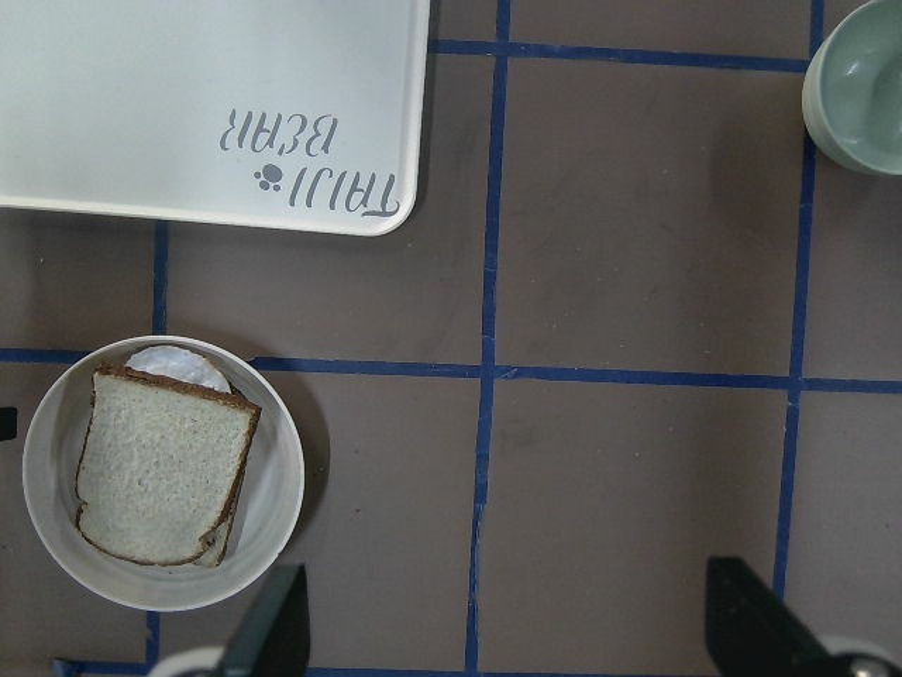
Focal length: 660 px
find the forward offset of the bread at [167, 440] from the fingertips along the approach axis 0.283 m.
How much lateral travel brings the tool tip in line with the plate at [271, 499]? 0.148 m left.
Determine if the end effector, advanced 0.51 m along its pointing direction, would still be short of the plate at [271, 499]. Return a boolean. False
am i left of the bread at [167, 440]
Return a boolean. False
